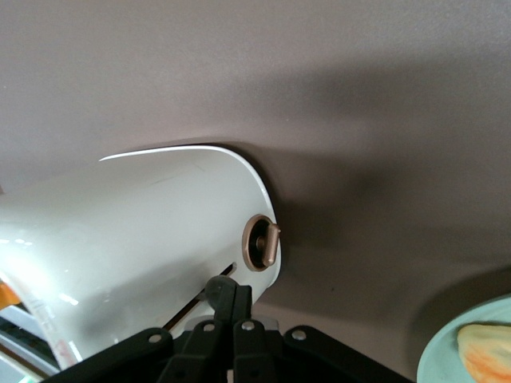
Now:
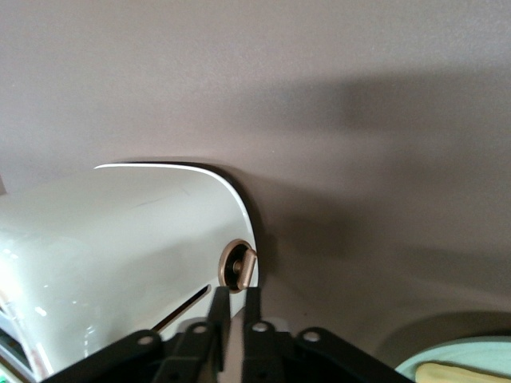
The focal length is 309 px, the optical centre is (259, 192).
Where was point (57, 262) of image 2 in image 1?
[74, 246]
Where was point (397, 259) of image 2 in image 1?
[429, 219]
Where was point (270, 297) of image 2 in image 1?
[295, 272]
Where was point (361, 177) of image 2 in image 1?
[384, 135]
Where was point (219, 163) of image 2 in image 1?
[231, 140]
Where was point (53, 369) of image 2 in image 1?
[83, 358]
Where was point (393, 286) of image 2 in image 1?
[426, 249]
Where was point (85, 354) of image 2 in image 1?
[115, 340]
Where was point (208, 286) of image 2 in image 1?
[233, 264]
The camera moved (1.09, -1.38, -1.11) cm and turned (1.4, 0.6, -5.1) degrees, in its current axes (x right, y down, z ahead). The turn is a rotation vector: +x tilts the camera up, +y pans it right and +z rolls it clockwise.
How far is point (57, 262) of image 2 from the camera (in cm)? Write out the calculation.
Match in image 1: (74, 246)
Lens distortion: small
Without the rotation = (74, 246) rotated by (-1.4, -0.6, 5.1) degrees = (64, 237)
Disparity in y = 237 − 262 = -25 px
Pixels from centre = 237 − 192 = 45 px
Depth = (focal length × move down − pixels from centre × move ahead) ÷ disparity = (309 × (-1.38) − 45 × (-1.11)) ÷ (-25) = (-426.42 − (-49.95)) ÷ (-25) = -376.47 ÷ (-25) = 15.1 cm
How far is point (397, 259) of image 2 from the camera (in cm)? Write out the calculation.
Match in image 1: (429, 219)
Lens distortion: small
Without the rotation = (429, 219) rotated by (-1.4, -0.6, 5.1) degrees = (422, 241)
Disparity in x = 422 − 397 = 25 px
Pixels from centre = 422 − 259 = 163 px
Depth = (focal length × move right − pixels from centre × move ahead) ÷ disparity = (309 × 1.09 − 163 × (-1.11)) ÷ 25 = (336.81 − (-180.93)) ÷ 25 = 517.74 ÷ 25 = 20.7 cm
